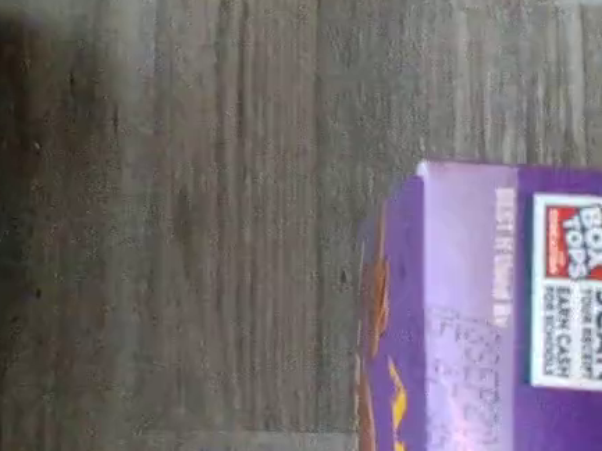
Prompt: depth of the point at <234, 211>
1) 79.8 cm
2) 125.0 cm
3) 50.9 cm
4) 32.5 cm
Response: 3) 50.9 cm

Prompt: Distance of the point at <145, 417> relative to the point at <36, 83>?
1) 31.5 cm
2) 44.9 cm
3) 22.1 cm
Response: 3) 22.1 cm

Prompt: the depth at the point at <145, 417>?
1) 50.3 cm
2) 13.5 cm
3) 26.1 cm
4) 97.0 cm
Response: 1) 50.3 cm

